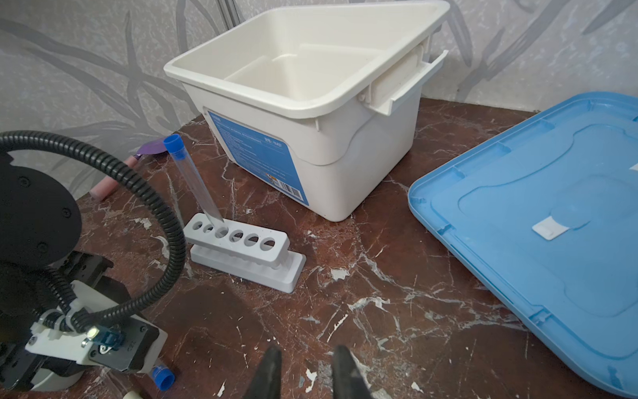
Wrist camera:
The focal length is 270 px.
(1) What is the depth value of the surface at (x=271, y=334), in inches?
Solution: 10.7
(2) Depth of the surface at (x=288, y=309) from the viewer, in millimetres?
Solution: 288
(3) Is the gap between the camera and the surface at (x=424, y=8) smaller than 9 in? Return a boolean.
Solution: False
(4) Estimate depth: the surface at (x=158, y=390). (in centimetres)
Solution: 25.5
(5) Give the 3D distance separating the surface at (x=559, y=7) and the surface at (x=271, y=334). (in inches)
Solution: 20.9
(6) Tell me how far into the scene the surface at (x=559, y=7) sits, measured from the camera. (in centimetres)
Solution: 37.8
